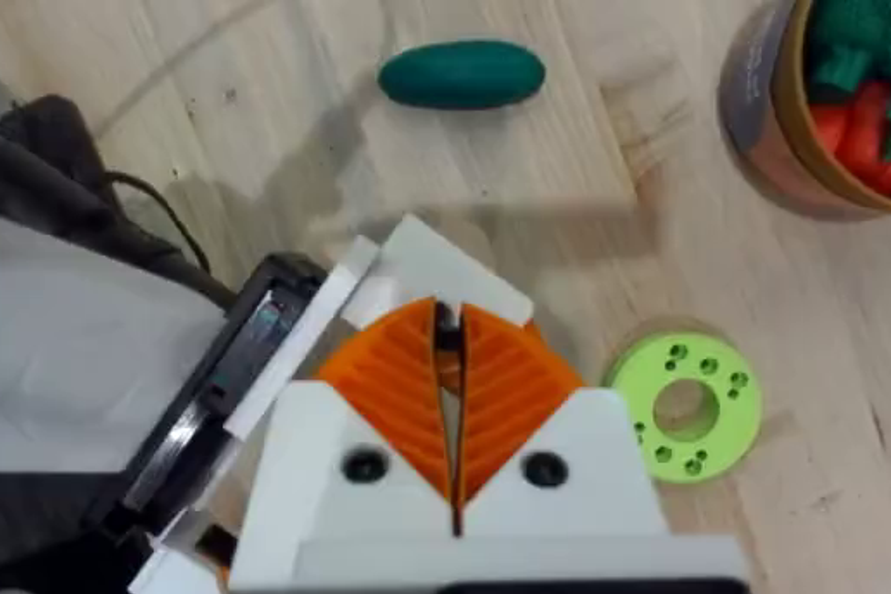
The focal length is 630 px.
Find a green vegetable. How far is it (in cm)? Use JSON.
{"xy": [461, 76], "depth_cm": 33.4}
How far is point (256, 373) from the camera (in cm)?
18.9
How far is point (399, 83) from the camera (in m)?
0.342
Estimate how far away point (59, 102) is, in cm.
35.8
